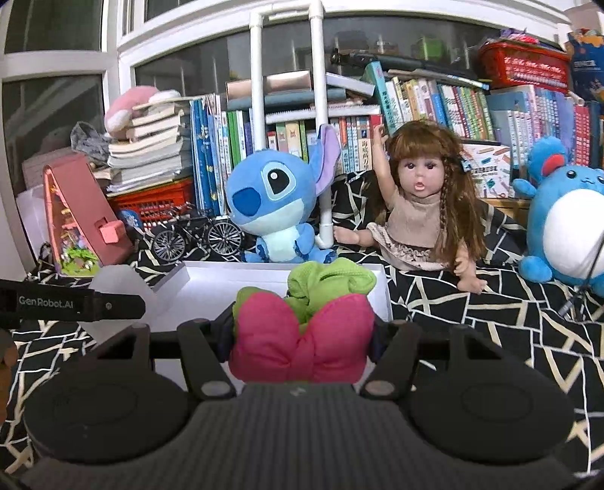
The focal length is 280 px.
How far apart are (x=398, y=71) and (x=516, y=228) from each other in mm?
359

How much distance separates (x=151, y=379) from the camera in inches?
2.30

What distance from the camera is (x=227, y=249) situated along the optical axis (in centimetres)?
52.0

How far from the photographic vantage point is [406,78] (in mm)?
442

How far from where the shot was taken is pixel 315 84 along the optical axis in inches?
16.51

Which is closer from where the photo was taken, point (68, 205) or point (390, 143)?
point (390, 143)

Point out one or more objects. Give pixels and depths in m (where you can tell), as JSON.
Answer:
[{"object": "foam", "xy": [121, 290]}, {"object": "box", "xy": [211, 279], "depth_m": 0.414}]

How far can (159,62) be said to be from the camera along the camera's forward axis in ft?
2.24

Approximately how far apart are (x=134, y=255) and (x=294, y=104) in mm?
456

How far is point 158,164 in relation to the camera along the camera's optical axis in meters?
0.48

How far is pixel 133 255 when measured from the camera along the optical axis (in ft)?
1.78

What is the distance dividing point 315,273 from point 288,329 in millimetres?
52

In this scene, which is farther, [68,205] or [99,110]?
[99,110]

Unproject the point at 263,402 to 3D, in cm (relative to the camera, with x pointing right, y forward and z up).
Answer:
(-0.8, 5.6, -3.7)

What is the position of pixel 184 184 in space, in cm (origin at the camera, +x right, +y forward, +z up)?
(-21.8, 50.1, 10.9)

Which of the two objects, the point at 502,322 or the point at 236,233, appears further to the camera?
the point at 236,233

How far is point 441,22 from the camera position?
0.50 meters

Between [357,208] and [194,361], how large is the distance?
44.7 centimetres
